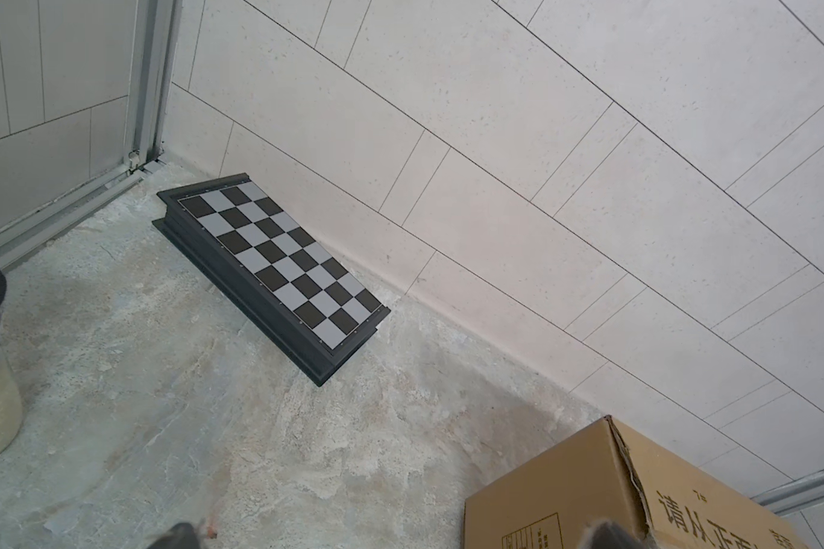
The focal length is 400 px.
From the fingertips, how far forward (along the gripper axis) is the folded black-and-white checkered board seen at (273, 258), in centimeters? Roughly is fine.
36 centimeters

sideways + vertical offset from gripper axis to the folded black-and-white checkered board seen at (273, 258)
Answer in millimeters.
Left by 128 millimeters, down by 64 millimeters

